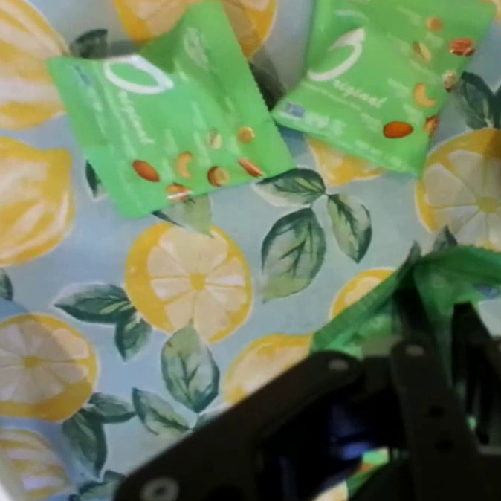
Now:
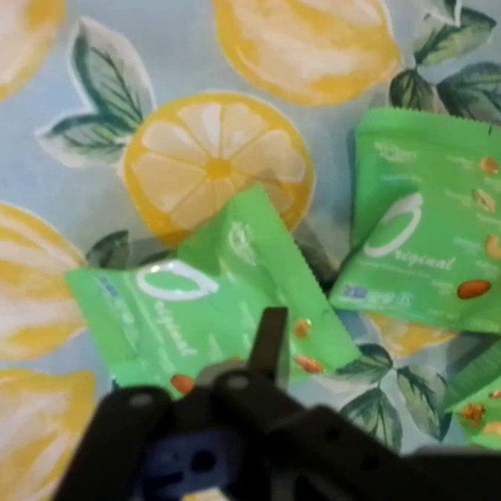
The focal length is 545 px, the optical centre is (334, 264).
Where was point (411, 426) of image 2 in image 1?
[334, 245]
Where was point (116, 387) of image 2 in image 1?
[89, 167]
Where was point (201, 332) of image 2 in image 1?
[159, 125]
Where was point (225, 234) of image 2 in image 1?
[181, 37]
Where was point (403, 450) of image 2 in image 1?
[325, 265]
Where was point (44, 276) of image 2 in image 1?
[32, 58]
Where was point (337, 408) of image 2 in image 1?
[274, 219]
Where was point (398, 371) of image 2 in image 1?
[329, 197]
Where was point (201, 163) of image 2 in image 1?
out of view
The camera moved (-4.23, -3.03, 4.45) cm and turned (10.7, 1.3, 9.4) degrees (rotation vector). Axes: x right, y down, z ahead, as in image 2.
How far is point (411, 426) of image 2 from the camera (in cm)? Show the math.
In image 1: (334, 245)
Lens distortion: small
Corrected for the turn = (334, 245) rotated by (-10.7, -1.3, -9.4) degrees = (327, 348)
Parallax in x = 327 - 411 = -84 px
Pixels from centre = 327 - 334 = -7 px
Depth = (focal length · move right - pixels from centre · move ahead) / parallax = (545 · (-4.23) - (-7) · 4.45) / (-84) = (-2305.35 - (-31.15)) / (-84) = -2274.2 / (-84) = 27.1 cm
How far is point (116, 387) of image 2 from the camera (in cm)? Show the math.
In image 1: (89, 167)
Lens distortion: small
Corrected for the turn = (89, 167) rotated by (-10.7, -1.3, -9.4) degrees = (72, 311)
Parallax in y = 311 - 387 = -76 px
Pixels from centre = 311 - 264 = 47 px
Depth = (focal length · move down - pixels from centre · move ahead) / parallax = (545 · (-3.03) - 47 · 4.45) / (-76) = (-1651.35 - 209.15) / (-76) = -1860.5 / (-76) = 24.5 cm
